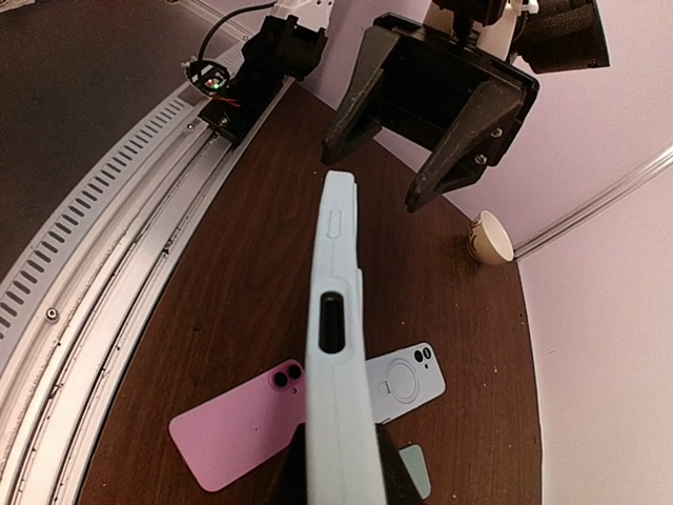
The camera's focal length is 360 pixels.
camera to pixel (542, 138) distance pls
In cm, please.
66.7
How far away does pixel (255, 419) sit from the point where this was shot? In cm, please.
28.3
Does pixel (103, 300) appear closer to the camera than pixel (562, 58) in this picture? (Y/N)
N
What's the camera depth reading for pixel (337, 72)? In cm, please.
61.7
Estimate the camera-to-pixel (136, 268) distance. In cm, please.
28.5
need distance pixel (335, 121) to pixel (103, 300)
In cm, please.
24.3
